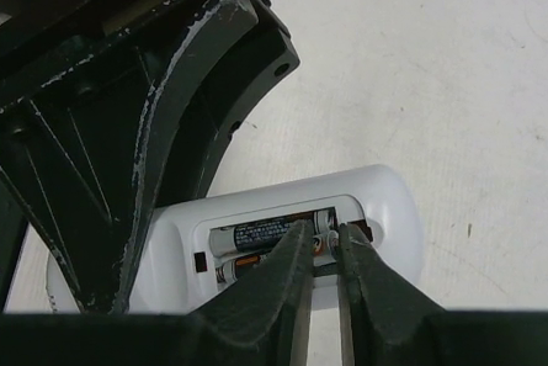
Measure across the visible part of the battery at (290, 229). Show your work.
True size ~ 4.4 cm
Edges: (209, 244), (335, 221)
Size in pixels = sqrt((335 - 209)**2 + (244 - 221)**2) = 128 px
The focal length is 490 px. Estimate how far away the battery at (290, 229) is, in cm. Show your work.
Distance = focal length * true size / size in pixels = 490 * 4.4 / 128 = 16.8 cm
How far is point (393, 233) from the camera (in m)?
0.153
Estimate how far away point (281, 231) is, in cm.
15.8
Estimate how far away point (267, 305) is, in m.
0.084
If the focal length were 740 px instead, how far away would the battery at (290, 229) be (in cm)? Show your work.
Distance = focal length * true size / size in pixels = 740 * 4.4 / 128 = 25.4 cm
